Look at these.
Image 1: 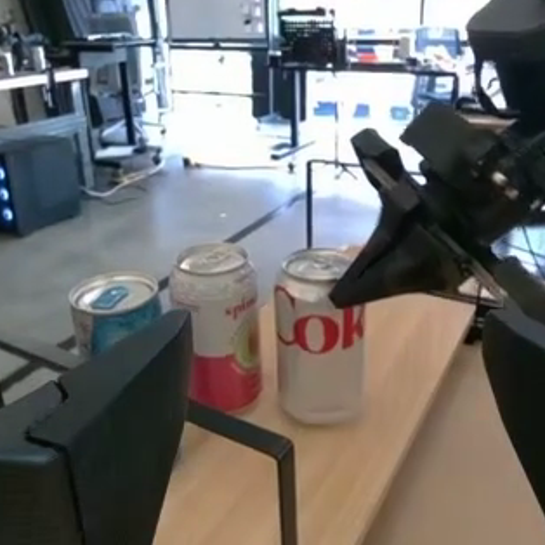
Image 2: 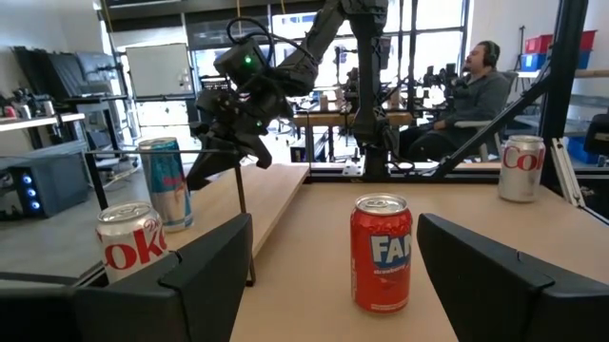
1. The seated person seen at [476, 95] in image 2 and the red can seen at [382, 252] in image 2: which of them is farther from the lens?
the seated person
